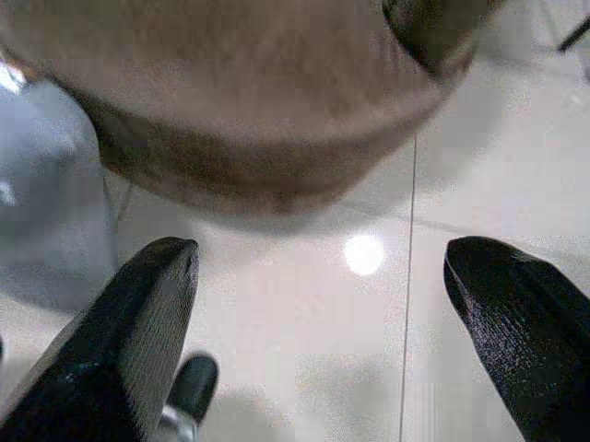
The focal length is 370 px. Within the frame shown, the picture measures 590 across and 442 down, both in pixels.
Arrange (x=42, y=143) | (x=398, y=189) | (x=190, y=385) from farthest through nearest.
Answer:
(x=398, y=189), (x=190, y=385), (x=42, y=143)

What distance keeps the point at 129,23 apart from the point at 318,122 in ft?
0.693

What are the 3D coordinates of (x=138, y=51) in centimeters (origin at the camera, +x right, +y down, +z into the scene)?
(-15.1, -16.1, 36.8)

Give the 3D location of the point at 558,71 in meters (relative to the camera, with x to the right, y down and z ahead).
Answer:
(0.748, -0.407, 1.054)

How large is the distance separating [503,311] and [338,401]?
656mm

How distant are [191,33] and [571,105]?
3.529 feet

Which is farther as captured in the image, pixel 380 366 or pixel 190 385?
pixel 380 366

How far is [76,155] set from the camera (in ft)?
1.108

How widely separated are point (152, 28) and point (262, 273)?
0.459 m

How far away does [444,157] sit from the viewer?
2.915 feet

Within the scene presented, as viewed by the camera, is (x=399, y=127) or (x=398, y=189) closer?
(x=399, y=127)

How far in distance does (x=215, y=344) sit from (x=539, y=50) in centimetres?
117.4

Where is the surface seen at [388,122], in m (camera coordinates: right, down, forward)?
(0.115, -0.112, 0.452)

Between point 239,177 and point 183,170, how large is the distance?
0.074 m

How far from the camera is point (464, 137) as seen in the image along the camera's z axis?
916mm

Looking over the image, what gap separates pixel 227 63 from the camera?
38.0cm

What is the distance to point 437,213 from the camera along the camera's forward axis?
833 mm

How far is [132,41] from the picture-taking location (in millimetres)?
367

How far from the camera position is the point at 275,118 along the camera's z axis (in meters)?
0.399

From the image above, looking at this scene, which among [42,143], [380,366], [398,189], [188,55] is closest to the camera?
[42,143]

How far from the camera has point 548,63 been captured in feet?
3.472

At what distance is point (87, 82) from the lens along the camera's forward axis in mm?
372

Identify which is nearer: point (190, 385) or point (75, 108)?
point (75, 108)
